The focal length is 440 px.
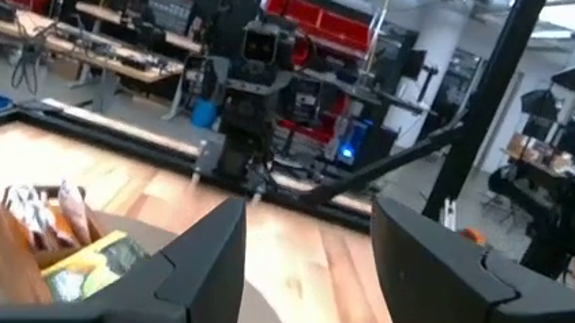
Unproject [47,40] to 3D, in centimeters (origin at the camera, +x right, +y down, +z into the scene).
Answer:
(-103.7, -52.2, 183.0)

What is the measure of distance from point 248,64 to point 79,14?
4.08m

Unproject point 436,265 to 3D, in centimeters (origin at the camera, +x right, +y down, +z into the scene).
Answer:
(2.4, 1.7, 7.3)

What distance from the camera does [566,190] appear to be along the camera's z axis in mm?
810

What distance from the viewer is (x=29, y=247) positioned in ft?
1.10

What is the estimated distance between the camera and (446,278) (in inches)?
2.78

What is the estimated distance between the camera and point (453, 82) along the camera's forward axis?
483.2 centimetres

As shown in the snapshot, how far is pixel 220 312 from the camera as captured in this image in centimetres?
7.7

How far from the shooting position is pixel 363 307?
540 millimetres

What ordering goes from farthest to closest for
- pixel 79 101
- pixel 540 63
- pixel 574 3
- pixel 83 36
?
pixel 540 63, pixel 574 3, pixel 79 101, pixel 83 36

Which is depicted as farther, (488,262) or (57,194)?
(57,194)

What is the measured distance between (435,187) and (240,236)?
2.409 ft

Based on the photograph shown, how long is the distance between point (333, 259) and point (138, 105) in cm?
373.2

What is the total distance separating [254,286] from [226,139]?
1.019 ft

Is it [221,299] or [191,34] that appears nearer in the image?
[221,299]

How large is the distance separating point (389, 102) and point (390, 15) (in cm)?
128.9

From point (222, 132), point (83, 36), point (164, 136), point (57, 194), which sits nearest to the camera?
point (57, 194)

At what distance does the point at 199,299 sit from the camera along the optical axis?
64mm

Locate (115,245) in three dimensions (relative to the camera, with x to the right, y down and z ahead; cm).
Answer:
(-13.9, 6.8, 35.1)

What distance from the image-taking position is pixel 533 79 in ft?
16.45

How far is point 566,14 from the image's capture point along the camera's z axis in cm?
479.3

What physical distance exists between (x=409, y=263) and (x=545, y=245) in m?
0.89

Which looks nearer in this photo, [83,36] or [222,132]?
[222,132]
